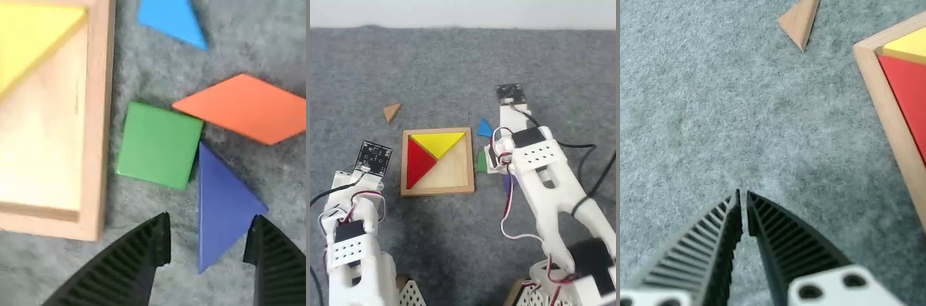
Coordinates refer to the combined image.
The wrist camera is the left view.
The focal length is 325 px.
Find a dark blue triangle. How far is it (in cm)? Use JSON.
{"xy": [221, 195], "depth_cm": 15.8}
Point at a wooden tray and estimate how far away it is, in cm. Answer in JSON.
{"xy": [100, 108], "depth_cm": 15.3}
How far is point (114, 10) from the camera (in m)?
0.152
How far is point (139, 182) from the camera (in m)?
0.170
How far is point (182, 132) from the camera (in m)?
0.153
